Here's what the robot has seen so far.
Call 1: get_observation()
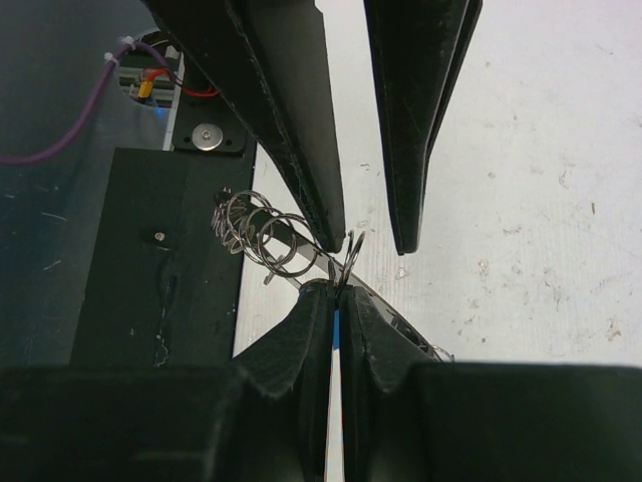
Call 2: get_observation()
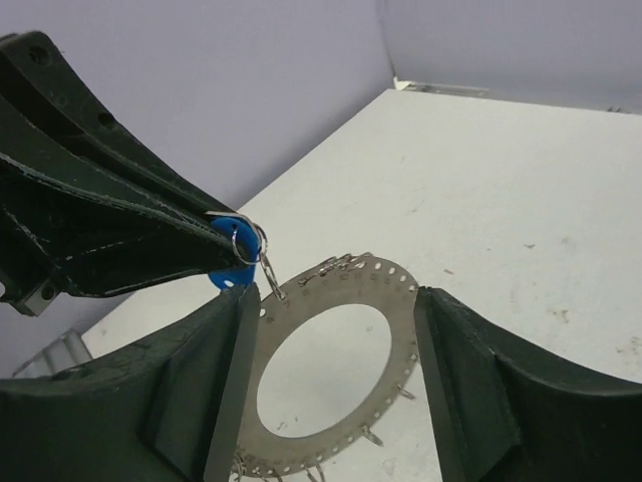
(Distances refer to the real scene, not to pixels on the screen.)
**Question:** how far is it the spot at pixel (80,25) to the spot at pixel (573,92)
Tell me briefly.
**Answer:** Around 0.701 metres, point to point.

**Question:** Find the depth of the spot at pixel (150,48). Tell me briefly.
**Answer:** Maybe 0.600 metres.

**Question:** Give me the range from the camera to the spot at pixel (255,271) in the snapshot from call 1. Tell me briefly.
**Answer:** It's roughly 0.400 metres from the lens.

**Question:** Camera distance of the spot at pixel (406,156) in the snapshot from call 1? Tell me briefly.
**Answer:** Depth: 0.101 metres.

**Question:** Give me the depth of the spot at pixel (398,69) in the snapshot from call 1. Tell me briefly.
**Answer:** Maybe 0.085 metres.

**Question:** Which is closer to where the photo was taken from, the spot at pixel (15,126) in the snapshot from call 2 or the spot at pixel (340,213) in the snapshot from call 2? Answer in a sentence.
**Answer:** The spot at pixel (15,126) in the snapshot from call 2 is the nearer one.

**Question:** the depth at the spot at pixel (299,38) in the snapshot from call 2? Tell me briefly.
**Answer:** Close to 0.741 metres.

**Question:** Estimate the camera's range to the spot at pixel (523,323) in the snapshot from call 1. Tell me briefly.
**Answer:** About 0.393 metres from the camera.

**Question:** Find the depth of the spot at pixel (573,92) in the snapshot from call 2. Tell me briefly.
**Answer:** I'd estimate 0.661 metres.

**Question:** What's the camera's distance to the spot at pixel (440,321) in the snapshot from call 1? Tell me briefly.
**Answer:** About 0.392 metres.

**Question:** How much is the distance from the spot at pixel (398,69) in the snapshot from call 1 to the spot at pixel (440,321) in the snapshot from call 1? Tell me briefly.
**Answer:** The distance is about 0.339 metres.

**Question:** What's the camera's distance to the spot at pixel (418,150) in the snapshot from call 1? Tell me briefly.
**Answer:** 0.099 metres, roughly.

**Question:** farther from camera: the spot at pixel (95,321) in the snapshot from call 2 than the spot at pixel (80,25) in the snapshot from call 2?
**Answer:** yep

